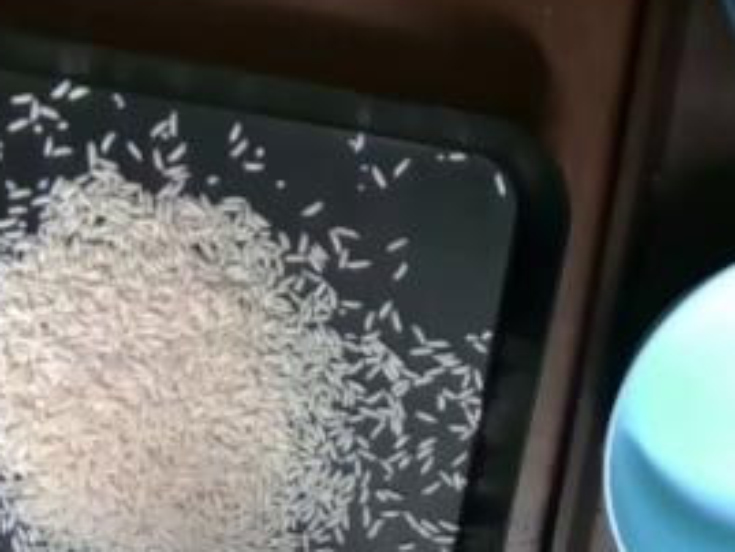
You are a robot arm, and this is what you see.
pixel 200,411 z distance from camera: 27.3 cm
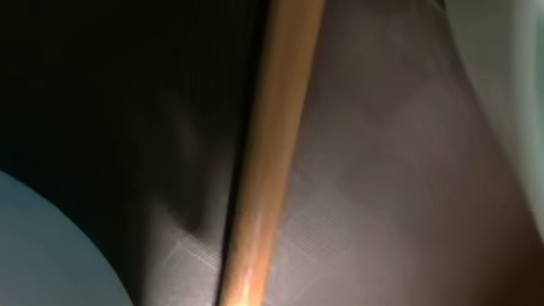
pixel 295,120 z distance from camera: 10.3 cm
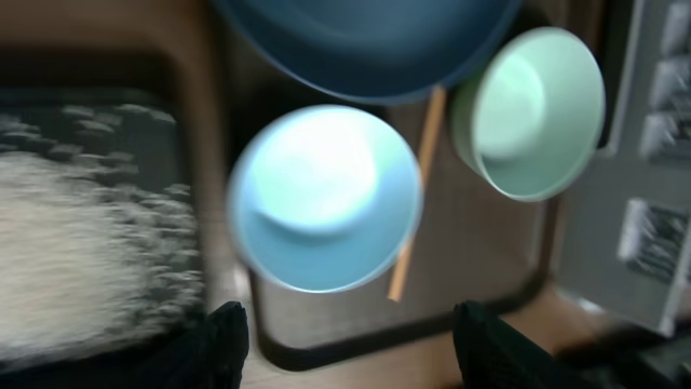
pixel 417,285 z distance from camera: 31.5 cm
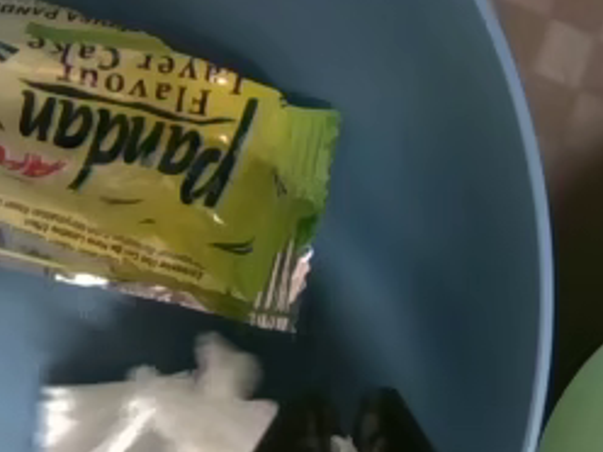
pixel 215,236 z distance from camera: 14.7 cm
